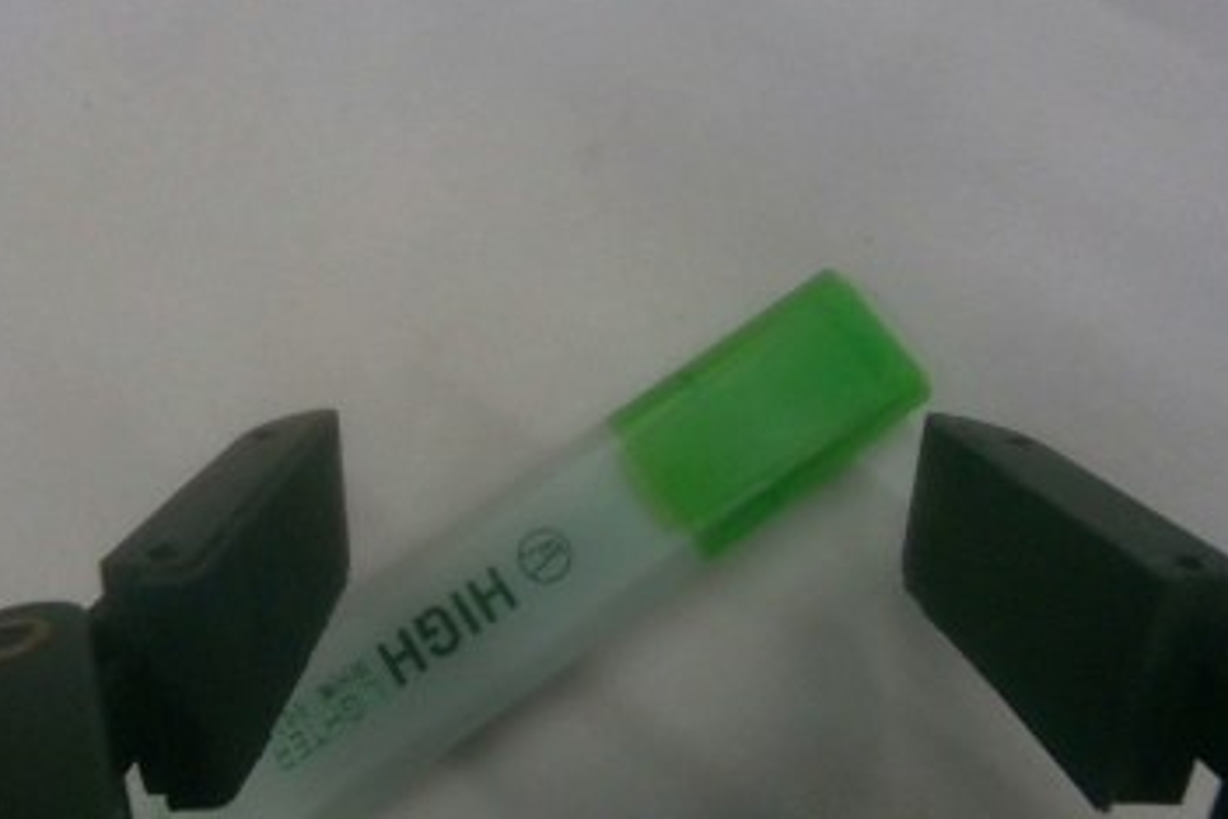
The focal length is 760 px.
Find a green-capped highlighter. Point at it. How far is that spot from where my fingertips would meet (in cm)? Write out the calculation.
Where the fingertips would meet: at (615, 443), depth ≈ 11.2 cm
Green-capped highlighter: at (456, 631), depth ≈ 9.8 cm
Forward = object depth - fingertip depth = 9.8 - 11.2 = -1.4 cm
Right of the fingertips ≈ -2.2 cm
Down from the fingertips ≈ 2.3 cm
Distance = sqrt(forward^2 + right^2 + down^2) = sqrt((-1.4)^2 + (-2.2)^2 + 2.3^2) = 3.5 cm
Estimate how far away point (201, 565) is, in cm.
6.2
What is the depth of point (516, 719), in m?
0.110
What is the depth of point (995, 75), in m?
0.128
